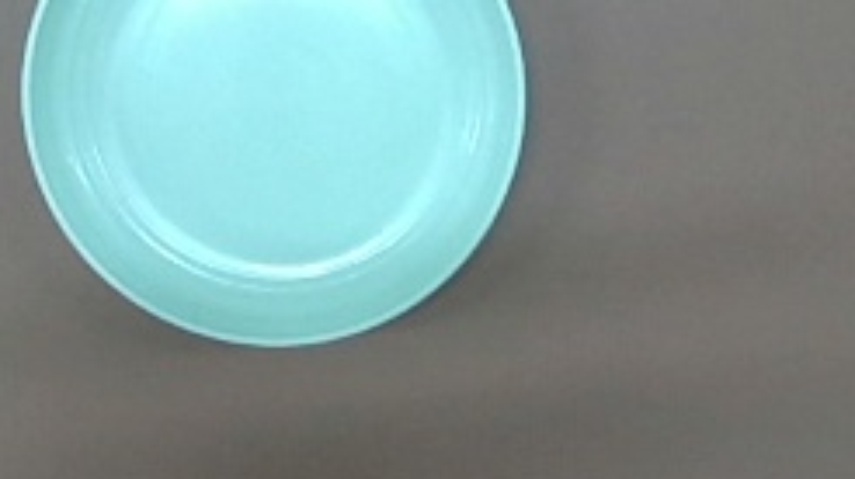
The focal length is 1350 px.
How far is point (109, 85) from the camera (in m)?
0.543
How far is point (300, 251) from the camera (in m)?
0.556
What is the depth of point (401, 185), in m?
0.553
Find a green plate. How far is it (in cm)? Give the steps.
Position in the image: (276, 98)
Opposite edges: (22, 95), (526, 95)
Apparent size = 526 - 22 = 504 px
Actual size ≈ 19.8 cm
Depth = focal length * actual size / apparent size = 1350 * 19.8 / 504 = 53.0 cm
